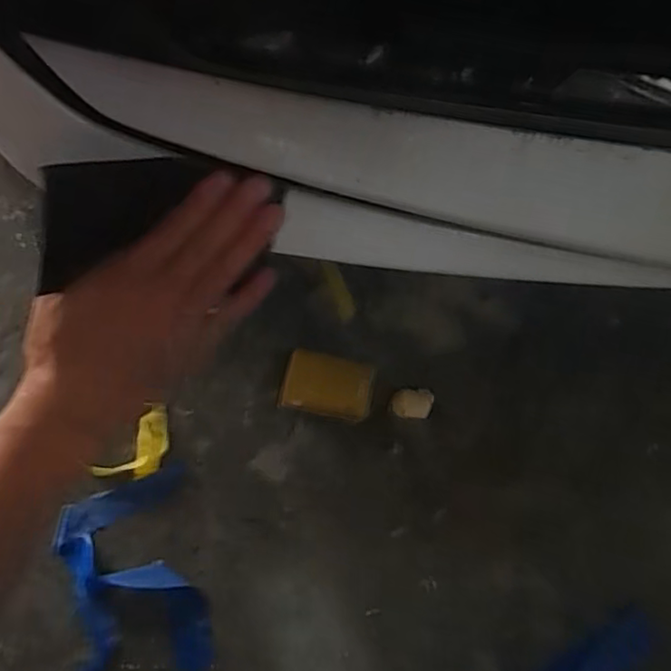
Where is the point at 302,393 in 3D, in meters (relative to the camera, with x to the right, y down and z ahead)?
(-0.029, 0.050, 0.538)

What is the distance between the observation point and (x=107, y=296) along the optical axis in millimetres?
344

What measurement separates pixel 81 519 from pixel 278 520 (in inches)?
6.34

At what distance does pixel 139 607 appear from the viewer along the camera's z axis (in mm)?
473

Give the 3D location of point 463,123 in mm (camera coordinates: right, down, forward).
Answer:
(64, -105, 312)

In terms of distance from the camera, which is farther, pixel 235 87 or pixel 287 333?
pixel 287 333

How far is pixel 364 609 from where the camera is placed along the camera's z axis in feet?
1.572

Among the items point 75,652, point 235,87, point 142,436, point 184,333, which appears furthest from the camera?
point 142,436

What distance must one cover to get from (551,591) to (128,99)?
45.1cm

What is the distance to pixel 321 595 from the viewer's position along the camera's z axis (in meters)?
0.481

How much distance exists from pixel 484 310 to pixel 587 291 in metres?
0.104

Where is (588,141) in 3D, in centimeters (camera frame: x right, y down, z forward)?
(12.5, -9.6, 31.2)

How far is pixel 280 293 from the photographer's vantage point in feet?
1.973

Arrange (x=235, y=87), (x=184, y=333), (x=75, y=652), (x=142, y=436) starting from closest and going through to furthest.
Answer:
(x=235, y=87) < (x=184, y=333) < (x=75, y=652) < (x=142, y=436)

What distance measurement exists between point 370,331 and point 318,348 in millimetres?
53

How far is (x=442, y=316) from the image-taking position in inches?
23.86

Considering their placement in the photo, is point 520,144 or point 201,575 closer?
point 520,144

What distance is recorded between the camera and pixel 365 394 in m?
0.530

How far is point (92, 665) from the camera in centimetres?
45.8

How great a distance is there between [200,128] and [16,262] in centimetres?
37.3

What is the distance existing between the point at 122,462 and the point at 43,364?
193 mm

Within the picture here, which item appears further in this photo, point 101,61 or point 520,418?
point 520,418

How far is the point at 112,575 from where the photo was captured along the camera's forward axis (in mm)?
471
